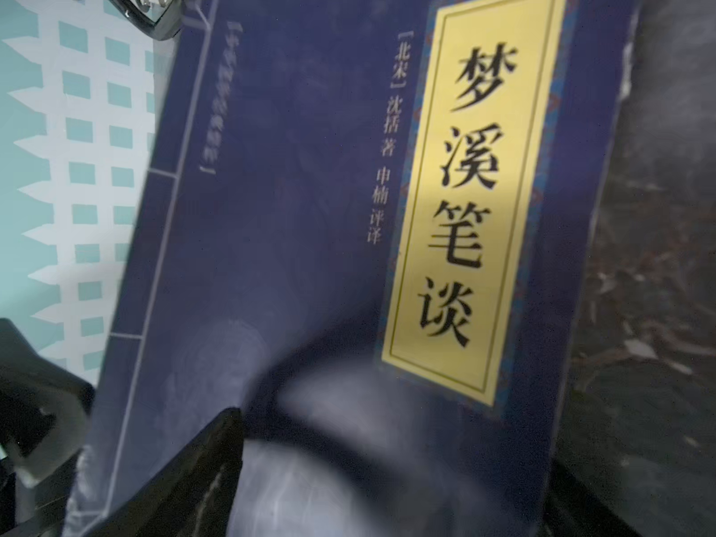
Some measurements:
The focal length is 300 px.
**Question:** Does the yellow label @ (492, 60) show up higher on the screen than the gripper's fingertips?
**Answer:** yes

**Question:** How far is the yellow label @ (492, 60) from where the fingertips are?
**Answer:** 103 millimeters

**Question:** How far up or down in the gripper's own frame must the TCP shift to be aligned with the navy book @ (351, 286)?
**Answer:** up: 43 millimeters

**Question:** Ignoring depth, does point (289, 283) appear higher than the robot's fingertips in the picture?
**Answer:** yes

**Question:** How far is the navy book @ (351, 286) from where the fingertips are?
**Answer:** 45 millimeters

